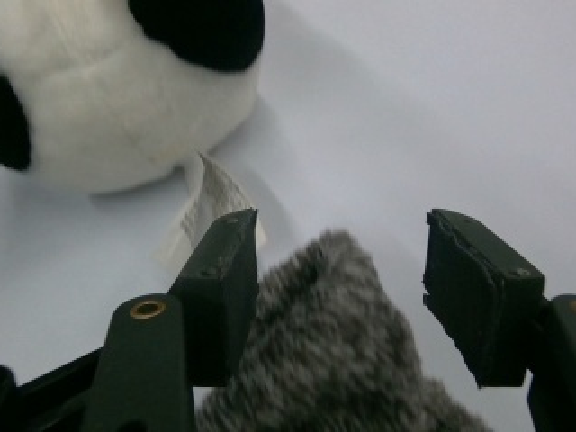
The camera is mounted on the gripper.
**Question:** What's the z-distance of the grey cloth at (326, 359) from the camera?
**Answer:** Approximately 12.7 cm.

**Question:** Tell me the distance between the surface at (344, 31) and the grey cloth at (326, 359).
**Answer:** They're about 22.6 cm apart.

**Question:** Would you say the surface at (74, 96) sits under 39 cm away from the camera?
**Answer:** yes

